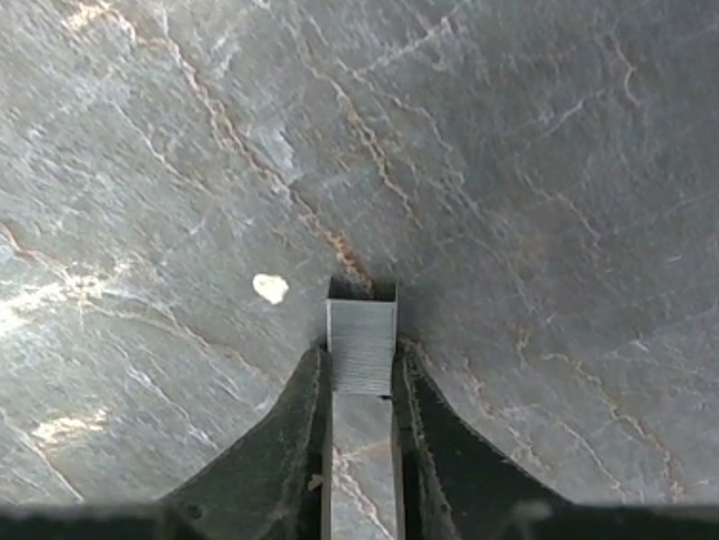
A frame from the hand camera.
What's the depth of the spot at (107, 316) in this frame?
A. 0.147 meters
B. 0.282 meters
A
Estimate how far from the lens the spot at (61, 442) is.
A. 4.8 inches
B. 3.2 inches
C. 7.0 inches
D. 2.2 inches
C
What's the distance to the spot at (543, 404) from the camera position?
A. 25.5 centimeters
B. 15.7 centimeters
B
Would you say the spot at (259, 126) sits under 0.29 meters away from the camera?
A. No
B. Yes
B
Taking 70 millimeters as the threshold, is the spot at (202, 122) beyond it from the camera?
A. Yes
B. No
A
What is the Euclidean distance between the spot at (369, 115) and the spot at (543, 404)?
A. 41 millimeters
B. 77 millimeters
B
